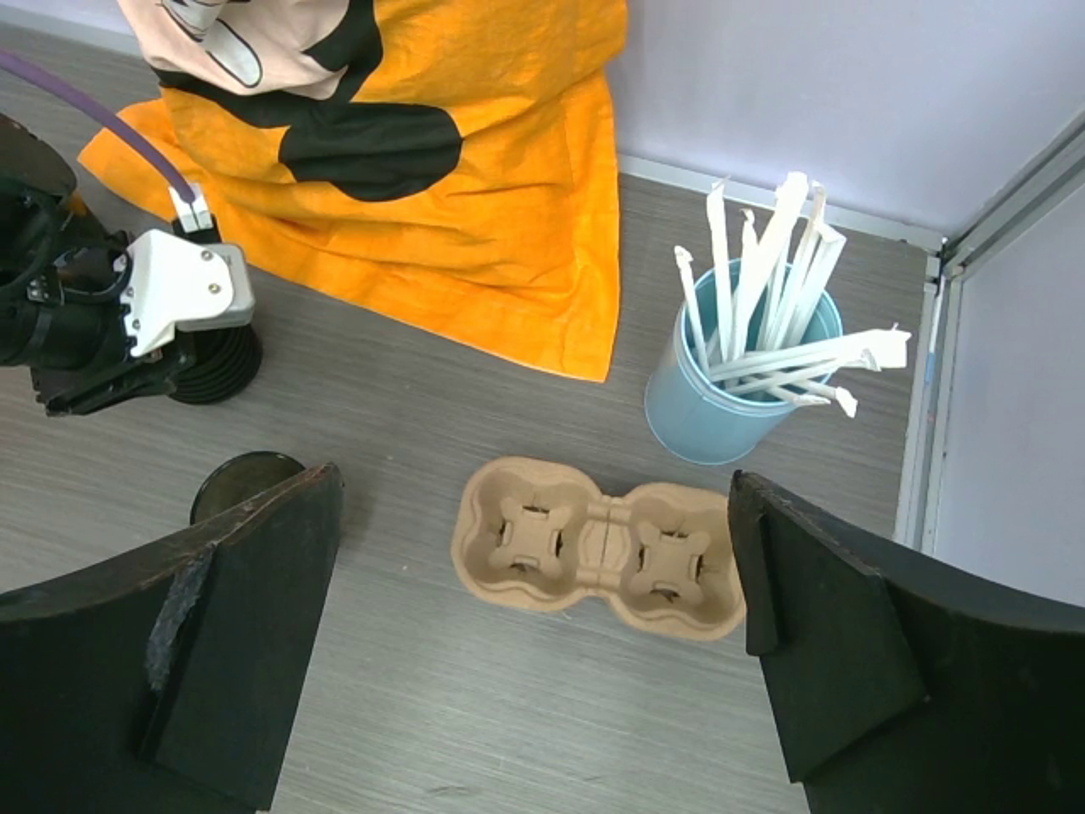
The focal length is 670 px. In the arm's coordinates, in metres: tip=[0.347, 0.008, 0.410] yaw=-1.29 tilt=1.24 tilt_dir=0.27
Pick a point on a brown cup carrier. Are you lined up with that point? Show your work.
Brown cup carrier: pixel (539, 541)
Going straight down, the gripper lands at: (536, 602)
Error right in the image ≈ 0.002 m
Error up in the image ≈ 0.048 m
Image right, in the arm's axes = (cos(yaw), sin(yaw)) = (cos(-1.29), sin(-1.29)) = (0.277, -0.961)
Image up, in the arm's axes = (-sin(yaw), cos(yaw)) = (0.961, 0.277)
Move = error right * image right + error up * image up = 0.002 * (0.277, -0.961) + 0.048 * (0.961, 0.277) = (0.047, 0.011) m
Target = tip + move = (0.347, 0.008) + (0.047, 0.011) = (0.394, 0.019) m
Length of the move = sqrt(0.047^2 + 0.011^2) = 0.048 m
Lined up (within 0.02 m)? 0.048 >= 0.02, so no
